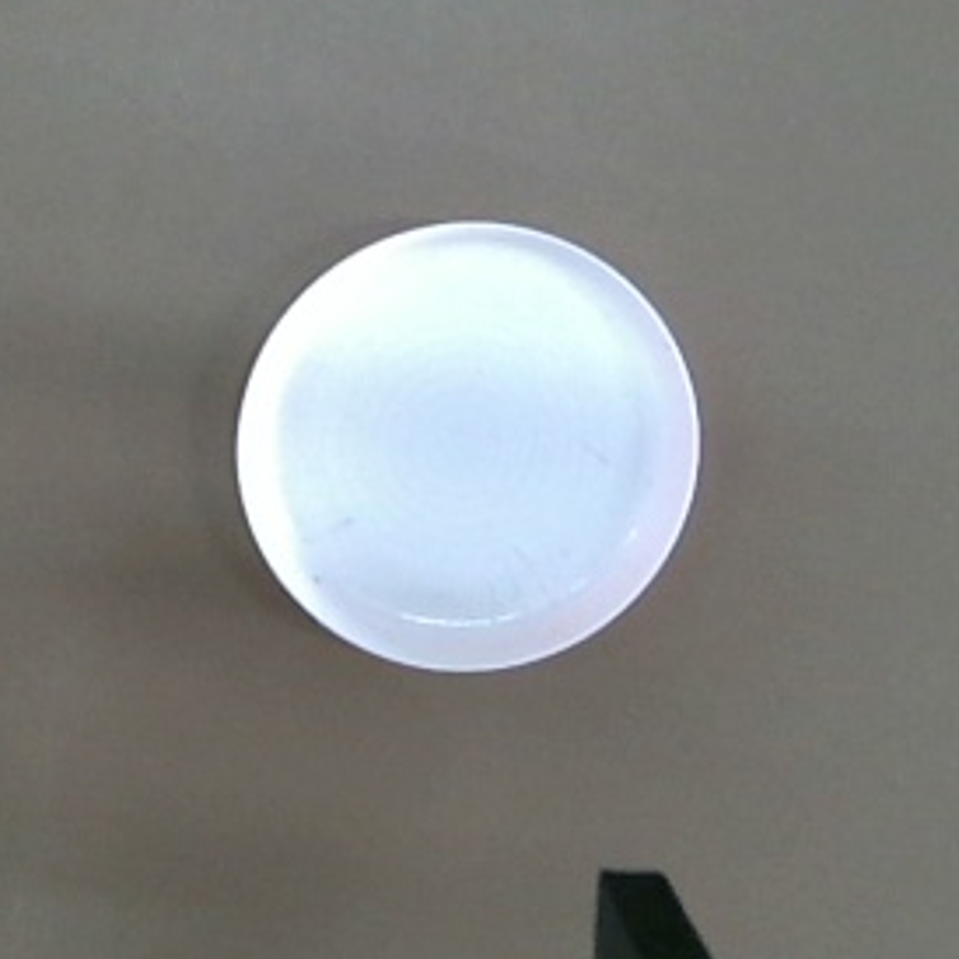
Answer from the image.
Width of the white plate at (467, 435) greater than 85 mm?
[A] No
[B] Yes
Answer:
[B] Yes
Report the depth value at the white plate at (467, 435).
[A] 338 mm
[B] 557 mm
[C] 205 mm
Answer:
[B] 557 mm
